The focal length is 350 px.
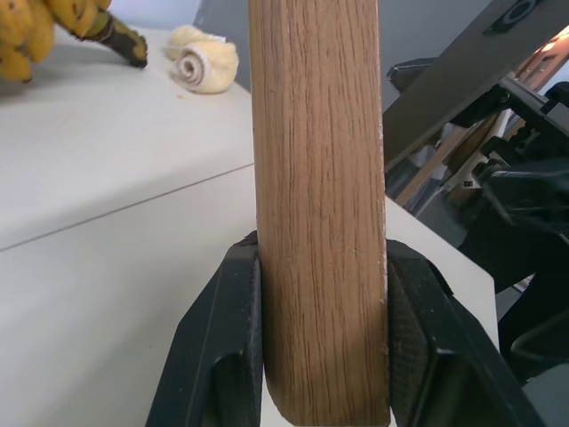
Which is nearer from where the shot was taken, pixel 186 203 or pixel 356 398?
pixel 356 398

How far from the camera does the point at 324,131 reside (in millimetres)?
76

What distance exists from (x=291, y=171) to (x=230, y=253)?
2.5 centimetres

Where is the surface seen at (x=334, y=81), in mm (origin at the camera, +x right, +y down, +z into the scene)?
(11, -29, 77)

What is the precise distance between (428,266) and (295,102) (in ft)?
0.15

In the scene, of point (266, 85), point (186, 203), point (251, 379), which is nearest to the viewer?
point (251, 379)

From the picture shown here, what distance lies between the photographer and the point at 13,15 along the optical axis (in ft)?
0.85

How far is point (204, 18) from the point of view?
2.507 ft

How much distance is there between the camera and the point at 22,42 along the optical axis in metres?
0.28

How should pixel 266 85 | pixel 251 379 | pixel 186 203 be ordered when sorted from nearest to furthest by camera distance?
pixel 251 379 → pixel 266 85 → pixel 186 203

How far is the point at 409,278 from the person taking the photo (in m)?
0.07

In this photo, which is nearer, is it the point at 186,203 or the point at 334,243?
the point at 334,243

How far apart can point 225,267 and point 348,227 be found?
0.03 meters

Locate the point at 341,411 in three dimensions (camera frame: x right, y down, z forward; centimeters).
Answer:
(1.2, 4.1, 7.3)

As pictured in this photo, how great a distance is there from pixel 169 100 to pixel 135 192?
8.71 inches

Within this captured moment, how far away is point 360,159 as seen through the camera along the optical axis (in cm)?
7.6

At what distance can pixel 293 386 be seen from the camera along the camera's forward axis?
7.4 cm

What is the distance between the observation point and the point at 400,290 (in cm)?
7.1

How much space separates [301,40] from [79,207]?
24.7cm

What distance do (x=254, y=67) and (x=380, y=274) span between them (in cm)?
5.7

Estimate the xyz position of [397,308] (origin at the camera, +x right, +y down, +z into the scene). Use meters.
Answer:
(0.023, 0.019, 0.071)

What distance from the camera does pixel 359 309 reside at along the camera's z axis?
0.238ft

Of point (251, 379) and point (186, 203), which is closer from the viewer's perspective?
point (251, 379)
